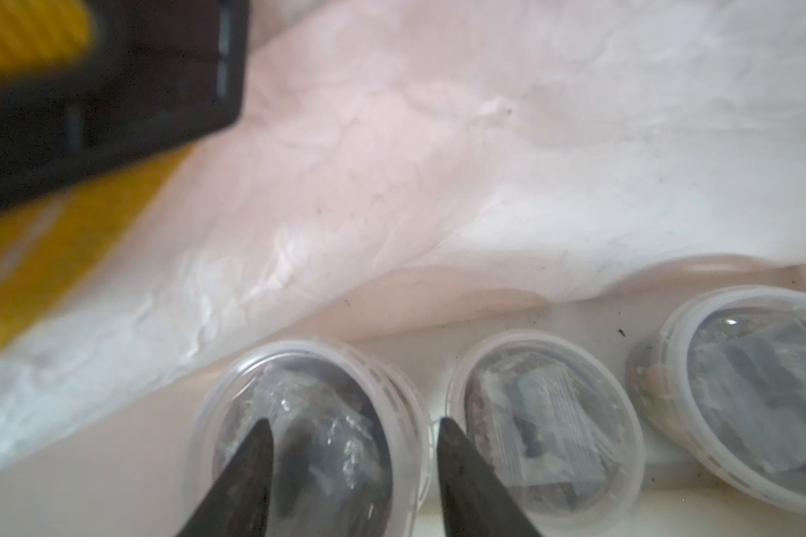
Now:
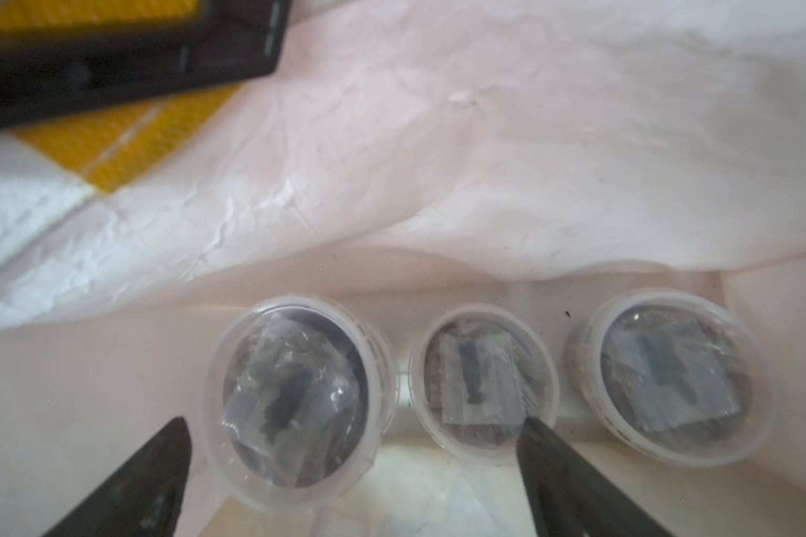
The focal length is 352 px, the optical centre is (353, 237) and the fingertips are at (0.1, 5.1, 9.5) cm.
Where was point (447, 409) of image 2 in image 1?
[500, 466]
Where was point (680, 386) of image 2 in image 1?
[799, 406]
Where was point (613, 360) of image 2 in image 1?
[703, 381]
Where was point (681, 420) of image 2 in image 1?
out of view
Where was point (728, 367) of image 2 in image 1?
out of view
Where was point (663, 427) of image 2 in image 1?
[790, 465]
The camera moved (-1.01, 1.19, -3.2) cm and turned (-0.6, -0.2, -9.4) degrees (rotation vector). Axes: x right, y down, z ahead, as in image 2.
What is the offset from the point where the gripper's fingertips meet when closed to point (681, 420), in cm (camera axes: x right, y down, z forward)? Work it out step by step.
Match in image 1: out of view, so can't triangulate
Estimated depth ≈ 16.2 cm
Right of the camera ≈ 15.2 cm
Down from the camera ≈ 7.9 cm
Offset = (right, down, depth) − fingertips = (15.2, 7.9, 16.2) − (0.1, 5.1, 9.5) = (15.1, 2.8, 6.7) cm
Is that point where the fingertips would close? no
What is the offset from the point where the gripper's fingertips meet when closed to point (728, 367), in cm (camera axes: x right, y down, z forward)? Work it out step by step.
Match in image 1: out of view, so can't triangulate
Estimated depth ≈ 16.1 cm
Right of the camera ≈ 17.2 cm
Down from the camera ≈ 5.6 cm
Offset = (right, down, depth) − fingertips = (17.2, 5.6, 16.1) − (0.1, 5.1, 9.5) = (17.1, 0.5, 6.6) cm
Is that point where the fingertips would close? no
